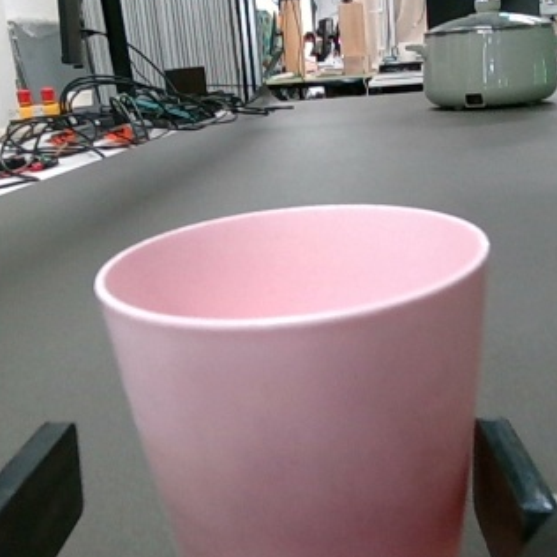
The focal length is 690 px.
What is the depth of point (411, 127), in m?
1.05
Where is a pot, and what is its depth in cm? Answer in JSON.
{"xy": [492, 57], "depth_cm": 117.4}
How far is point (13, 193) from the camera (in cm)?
75.8
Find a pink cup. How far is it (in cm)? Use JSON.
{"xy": [297, 344], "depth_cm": 9.9}
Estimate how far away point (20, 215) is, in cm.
62.5
